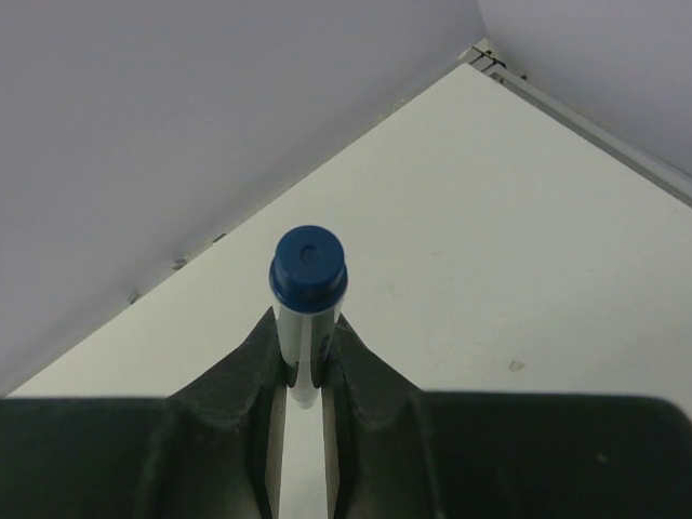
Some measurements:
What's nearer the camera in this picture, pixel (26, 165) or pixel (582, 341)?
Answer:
Pixel (582, 341).
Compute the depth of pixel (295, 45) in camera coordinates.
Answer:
23 in.
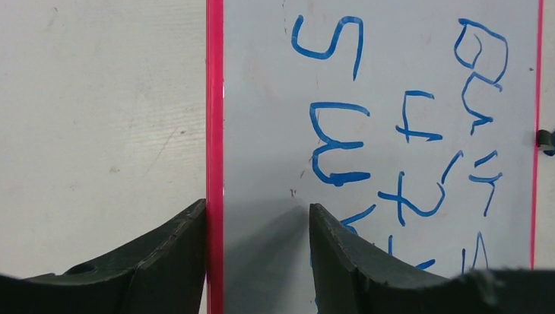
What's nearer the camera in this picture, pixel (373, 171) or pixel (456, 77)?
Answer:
Pixel (373, 171).
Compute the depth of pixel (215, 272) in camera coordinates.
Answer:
5 in.
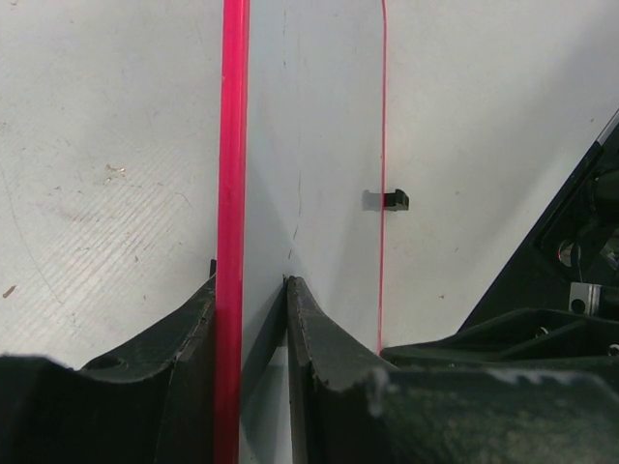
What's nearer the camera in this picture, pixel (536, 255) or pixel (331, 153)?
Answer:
Pixel (331, 153).
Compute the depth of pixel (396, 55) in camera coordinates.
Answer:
16 in.
